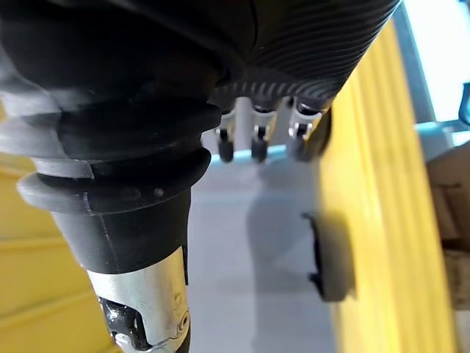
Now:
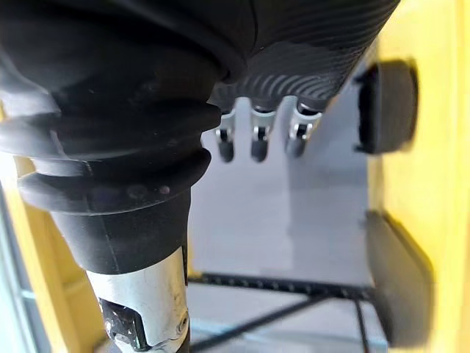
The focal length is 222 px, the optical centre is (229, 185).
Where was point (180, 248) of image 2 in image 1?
on the gripper
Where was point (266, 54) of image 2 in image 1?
on the gripper
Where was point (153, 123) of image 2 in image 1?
on the gripper
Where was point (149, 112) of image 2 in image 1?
on the gripper
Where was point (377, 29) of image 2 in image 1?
on the gripper
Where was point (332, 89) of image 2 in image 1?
on the gripper
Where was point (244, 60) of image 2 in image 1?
on the gripper
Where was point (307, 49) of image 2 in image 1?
on the gripper
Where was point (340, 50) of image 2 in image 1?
on the gripper
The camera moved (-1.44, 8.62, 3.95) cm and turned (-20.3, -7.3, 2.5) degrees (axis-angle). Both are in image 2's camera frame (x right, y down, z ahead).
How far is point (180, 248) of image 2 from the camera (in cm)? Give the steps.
Match in image 1: it moves with the camera, so can't triangulate
Depth ≈ 7.7 cm
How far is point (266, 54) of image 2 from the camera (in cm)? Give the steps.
Match in image 1: it moves with the camera, so can't triangulate
Depth ≈ 7.2 cm
